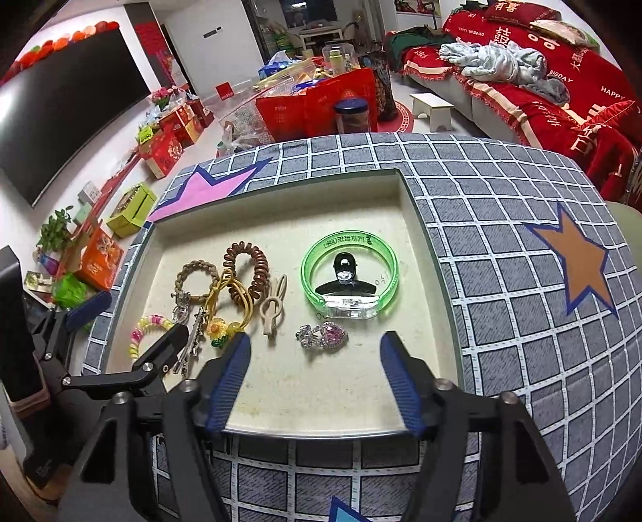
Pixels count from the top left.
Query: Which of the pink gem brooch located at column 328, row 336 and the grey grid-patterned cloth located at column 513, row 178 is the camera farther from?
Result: The grey grid-patterned cloth.
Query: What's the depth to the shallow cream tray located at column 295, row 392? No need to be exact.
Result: 6 inches.
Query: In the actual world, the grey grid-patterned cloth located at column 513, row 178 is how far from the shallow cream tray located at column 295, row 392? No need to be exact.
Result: 13 inches.
